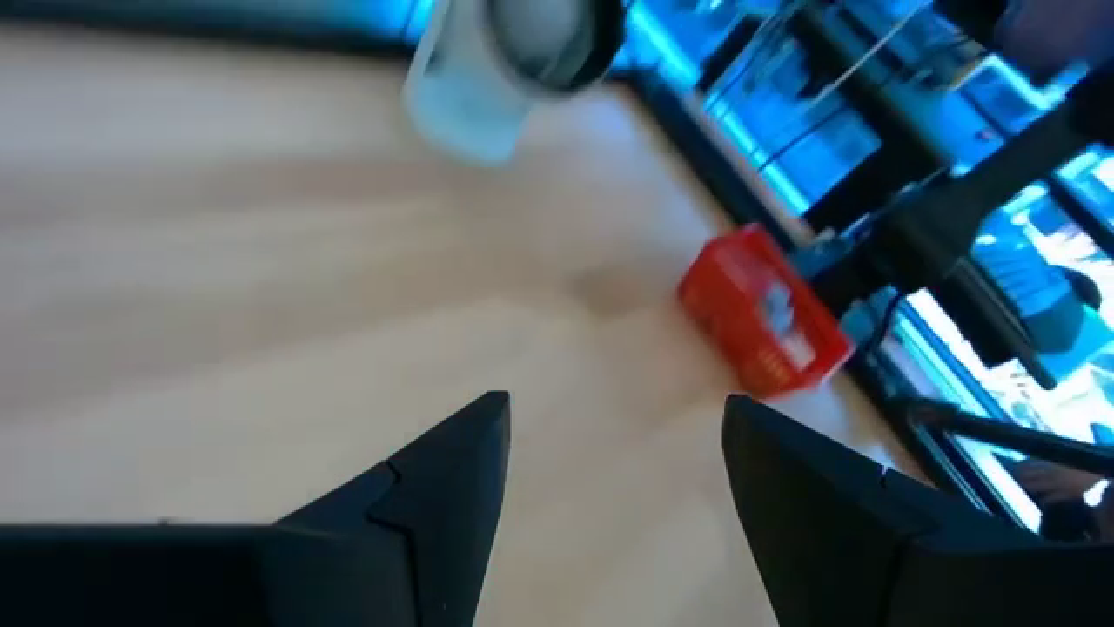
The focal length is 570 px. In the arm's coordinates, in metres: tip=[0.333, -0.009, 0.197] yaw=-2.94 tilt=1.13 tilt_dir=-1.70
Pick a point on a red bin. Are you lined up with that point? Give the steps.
Red bin: at (763, 314)
Spot straight below the gripper: (314, 610)
Gap right in the picture ≈ 0.284 m
Gap up in the picture ≈ 0.247 m
Picture right, in the arm's axes = (cos(yaw), sin(yaw)) = (cos(-2.94), sin(-2.94)) = (-0.980, -0.200)
Picture up, in the arm's axes = (-sin(yaw), cos(yaw)) = (0.200, -0.980)
Move = gap right × picture right + gap up × picture up = 0.284 × (-0.980, -0.200) + 0.247 × (0.200, -0.980) = (-0.229, -0.299) m
Goal = tip + move = (0.333, -0.009) + (-0.229, -0.299) = (0.104, -0.308) m
Length of the move = √((-0.229)² + (-0.299)²) = 0.377 m
Lined up (within 0.02 m)? 0.377 ≥ 0.02, so no
